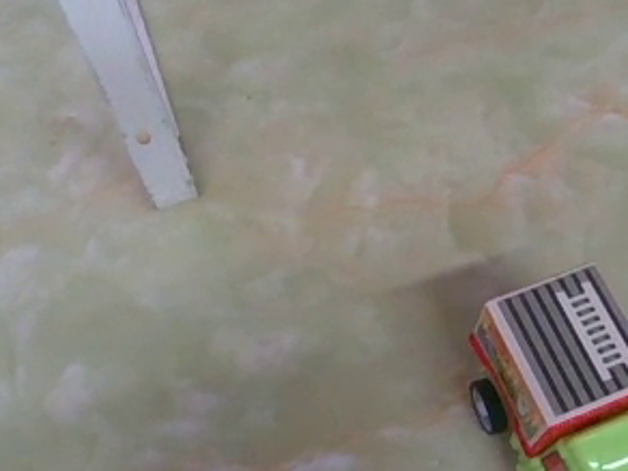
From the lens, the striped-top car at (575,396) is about 16.4 cm away.
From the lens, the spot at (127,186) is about 23.5 cm away.
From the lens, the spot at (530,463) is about 18.1 cm away.
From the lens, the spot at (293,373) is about 20.7 cm away.
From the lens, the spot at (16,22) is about 26.4 cm away.
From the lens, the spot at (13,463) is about 20.1 cm away.
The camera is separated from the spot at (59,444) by 20.3 cm.
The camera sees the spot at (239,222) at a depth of 22.8 cm.
